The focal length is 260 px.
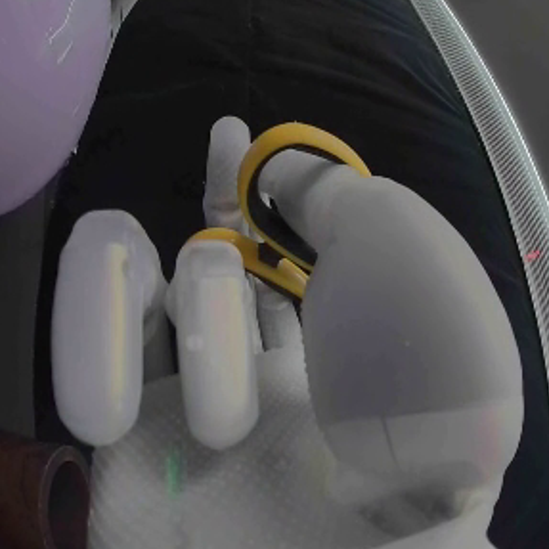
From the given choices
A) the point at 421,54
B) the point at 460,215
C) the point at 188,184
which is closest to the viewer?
the point at 188,184

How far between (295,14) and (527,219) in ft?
4.63

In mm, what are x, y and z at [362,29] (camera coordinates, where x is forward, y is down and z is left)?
(1043, -1032, -445)

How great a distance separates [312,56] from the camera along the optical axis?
0.89 m

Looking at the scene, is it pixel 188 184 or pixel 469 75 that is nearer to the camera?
pixel 188 184

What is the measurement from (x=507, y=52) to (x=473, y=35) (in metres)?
0.27

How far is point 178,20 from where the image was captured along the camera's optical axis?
787 mm

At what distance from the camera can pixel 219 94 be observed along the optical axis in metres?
0.74

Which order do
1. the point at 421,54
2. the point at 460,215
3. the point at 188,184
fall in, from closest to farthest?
the point at 188,184
the point at 460,215
the point at 421,54

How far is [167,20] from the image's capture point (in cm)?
77.6

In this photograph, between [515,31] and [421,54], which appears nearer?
[515,31]

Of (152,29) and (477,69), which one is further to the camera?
(477,69)

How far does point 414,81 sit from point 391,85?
0.680ft

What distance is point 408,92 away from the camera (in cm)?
99.9

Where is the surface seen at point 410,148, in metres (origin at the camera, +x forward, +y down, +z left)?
(0.900, -0.406, -0.555)

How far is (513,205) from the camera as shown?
0.92 meters

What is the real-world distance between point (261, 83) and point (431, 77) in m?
1.04

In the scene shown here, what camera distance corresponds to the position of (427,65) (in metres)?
1.12

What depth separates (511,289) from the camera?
845 millimetres

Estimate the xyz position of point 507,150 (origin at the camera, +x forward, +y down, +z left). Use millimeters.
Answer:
(908, -477, -1206)

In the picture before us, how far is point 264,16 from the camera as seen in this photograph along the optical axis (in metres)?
0.89

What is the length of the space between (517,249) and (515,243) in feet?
0.09

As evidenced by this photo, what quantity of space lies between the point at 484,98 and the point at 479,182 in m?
0.46
